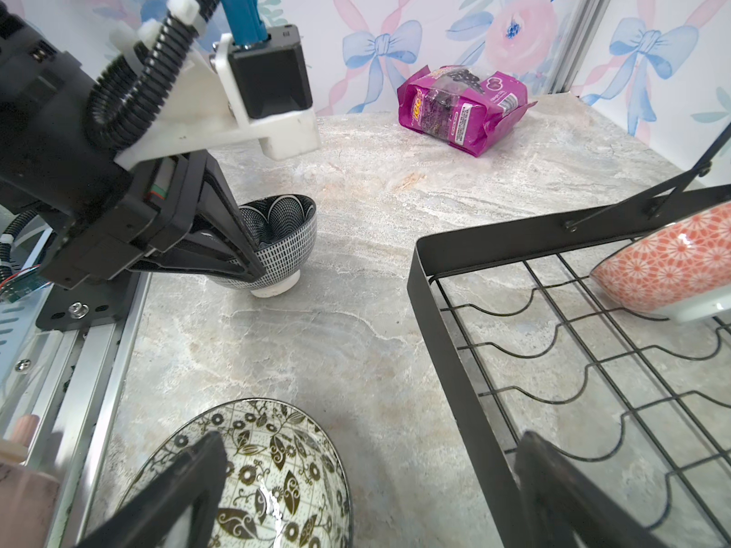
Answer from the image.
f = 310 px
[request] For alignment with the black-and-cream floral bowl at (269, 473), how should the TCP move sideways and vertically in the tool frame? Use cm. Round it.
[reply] left: 7, down: 12
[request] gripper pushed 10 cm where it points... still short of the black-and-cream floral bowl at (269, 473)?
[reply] No
